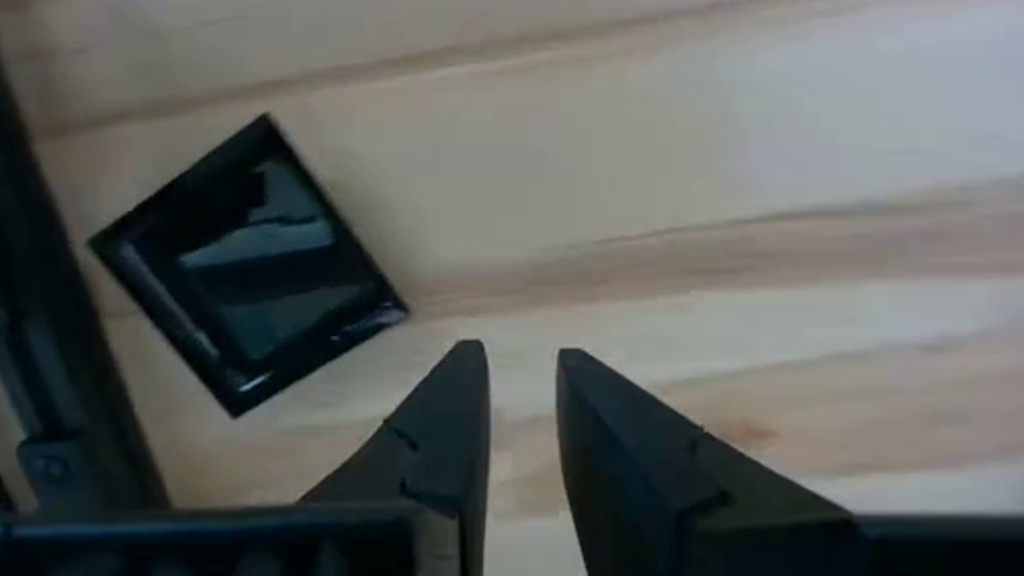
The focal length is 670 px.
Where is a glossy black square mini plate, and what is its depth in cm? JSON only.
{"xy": [236, 255], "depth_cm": 18.7}
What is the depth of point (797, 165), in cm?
17.2
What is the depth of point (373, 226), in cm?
18.5
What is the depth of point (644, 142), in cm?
17.3
